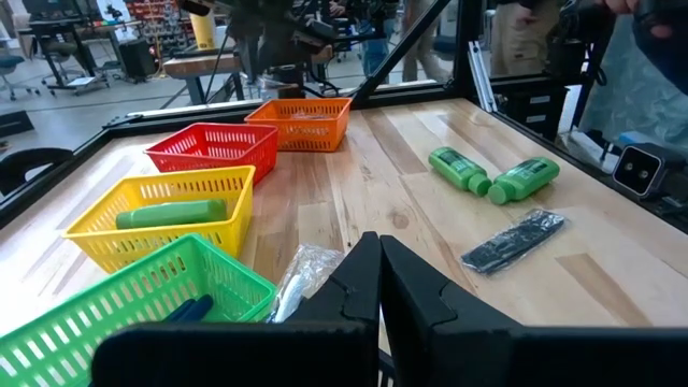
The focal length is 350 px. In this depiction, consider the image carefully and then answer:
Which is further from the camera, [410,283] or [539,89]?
[539,89]

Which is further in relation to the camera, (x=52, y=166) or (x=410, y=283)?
(x=52, y=166)

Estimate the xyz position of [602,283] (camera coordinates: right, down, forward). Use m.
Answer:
(0.232, 0.078, 0.312)

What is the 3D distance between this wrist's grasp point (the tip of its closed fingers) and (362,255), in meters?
0.023

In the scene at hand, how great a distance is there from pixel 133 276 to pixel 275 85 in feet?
1.700

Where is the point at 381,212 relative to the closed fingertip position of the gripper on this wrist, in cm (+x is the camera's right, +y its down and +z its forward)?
(3.5, 0.0, 34.7)

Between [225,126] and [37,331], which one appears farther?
[225,126]

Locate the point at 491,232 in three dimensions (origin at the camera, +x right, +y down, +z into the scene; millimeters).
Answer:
(164, 40, 393)

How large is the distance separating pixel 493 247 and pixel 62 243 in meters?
0.543

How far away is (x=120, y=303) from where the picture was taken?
0.291 meters

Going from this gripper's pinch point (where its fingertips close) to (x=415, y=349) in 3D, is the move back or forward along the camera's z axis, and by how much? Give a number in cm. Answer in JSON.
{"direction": "back", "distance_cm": 4.3}

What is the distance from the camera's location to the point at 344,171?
1.866 ft

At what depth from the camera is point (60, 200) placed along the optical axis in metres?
0.570

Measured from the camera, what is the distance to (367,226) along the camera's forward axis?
0.432 meters

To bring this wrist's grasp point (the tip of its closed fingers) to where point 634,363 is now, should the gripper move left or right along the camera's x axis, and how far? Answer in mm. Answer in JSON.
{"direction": "right", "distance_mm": 19}

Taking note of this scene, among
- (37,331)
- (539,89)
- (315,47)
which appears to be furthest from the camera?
(539,89)

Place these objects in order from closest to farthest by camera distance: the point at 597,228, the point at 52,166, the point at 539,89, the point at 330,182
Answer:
the point at 597,228
the point at 330,182
the point at 52,166
the point at 539,89

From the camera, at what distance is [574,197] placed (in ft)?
1.451

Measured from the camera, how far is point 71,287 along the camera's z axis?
0.384m

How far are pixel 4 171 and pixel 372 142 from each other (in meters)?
0.672

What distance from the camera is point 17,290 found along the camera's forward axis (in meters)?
0.384

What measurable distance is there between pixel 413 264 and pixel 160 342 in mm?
59

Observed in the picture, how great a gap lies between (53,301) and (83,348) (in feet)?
0.441

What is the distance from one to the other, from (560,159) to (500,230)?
234 mm

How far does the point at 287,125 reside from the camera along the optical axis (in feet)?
2.067

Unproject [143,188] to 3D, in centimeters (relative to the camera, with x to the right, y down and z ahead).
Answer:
(-27.9, -1.2, 47.6)

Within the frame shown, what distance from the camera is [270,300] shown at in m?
0.238
